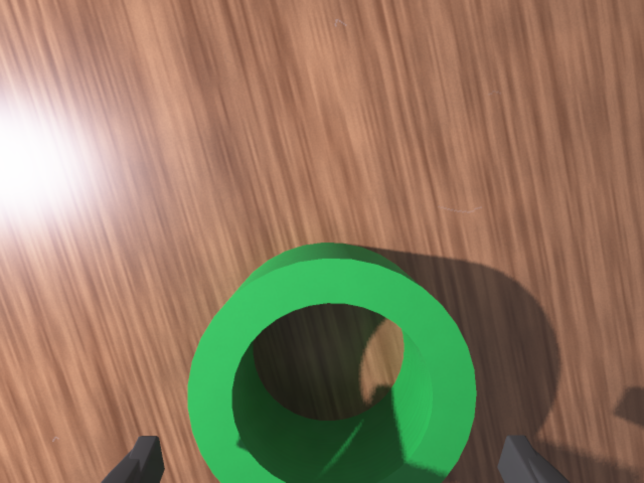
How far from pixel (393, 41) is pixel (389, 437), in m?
~0.177 metres
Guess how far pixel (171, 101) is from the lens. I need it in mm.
~177 millimetres
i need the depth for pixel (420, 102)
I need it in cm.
~17.8 centimetres
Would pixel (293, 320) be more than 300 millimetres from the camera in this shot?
no
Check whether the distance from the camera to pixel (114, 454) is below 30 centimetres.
yes
